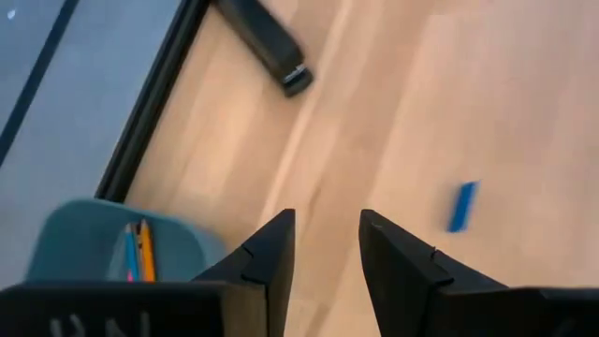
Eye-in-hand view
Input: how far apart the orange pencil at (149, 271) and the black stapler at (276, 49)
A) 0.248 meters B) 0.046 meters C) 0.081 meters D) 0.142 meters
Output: A
